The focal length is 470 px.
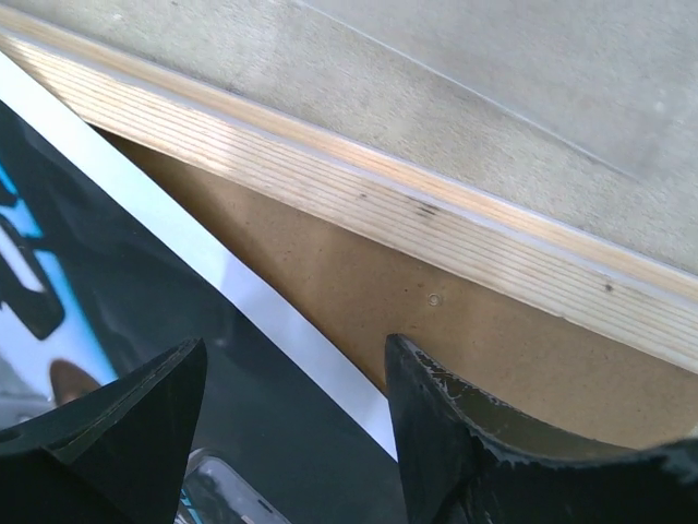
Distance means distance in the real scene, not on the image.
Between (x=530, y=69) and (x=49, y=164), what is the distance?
15.2cm

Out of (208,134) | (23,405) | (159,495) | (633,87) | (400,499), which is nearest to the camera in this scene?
(159,495)

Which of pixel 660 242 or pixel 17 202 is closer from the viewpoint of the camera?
pixel 660 242

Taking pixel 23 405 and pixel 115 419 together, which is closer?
pixel 115 419

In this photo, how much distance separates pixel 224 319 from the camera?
0.16 metres

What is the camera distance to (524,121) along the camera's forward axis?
127 millimetres

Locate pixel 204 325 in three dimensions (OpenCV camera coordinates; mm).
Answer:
(-50, 22, 160)

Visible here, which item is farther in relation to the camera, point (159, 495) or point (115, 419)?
point (159, 495)

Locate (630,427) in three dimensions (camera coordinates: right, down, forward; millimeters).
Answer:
(87, 51, 148)

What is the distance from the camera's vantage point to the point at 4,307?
17.9 centimetres

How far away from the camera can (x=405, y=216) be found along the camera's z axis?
0.461 ft

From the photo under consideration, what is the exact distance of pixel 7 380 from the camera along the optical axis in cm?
19.2

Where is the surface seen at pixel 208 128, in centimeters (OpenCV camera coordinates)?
(-4.4, -4.1, 14.3)

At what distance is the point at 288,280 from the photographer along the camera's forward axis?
154 mm

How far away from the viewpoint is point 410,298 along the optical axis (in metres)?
0.15

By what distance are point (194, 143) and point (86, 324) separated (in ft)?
0.28

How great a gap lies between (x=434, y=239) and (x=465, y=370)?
0.04 metres

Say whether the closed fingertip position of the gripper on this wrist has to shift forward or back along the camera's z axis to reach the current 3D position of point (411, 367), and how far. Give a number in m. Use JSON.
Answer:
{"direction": "back", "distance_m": 0.034}

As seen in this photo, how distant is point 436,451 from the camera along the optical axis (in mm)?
89

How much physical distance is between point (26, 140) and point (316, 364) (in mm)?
124

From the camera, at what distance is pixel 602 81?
12.0 centimetres

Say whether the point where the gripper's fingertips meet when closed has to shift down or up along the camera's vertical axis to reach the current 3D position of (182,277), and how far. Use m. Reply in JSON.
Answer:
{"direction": "up", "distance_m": 0.021}

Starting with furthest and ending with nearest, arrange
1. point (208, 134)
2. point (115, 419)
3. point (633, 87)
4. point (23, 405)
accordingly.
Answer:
1. point (23, 405)
2. point (208, 134)
3. point (633, 87)
4. point (115, 419)

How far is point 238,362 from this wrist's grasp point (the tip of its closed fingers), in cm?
2.7

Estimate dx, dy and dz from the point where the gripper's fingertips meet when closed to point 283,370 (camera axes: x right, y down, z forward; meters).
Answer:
(-0.006, 0.011, 0.011)

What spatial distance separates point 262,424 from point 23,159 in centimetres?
12.5

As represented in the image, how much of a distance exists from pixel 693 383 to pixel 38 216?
218 millimetres
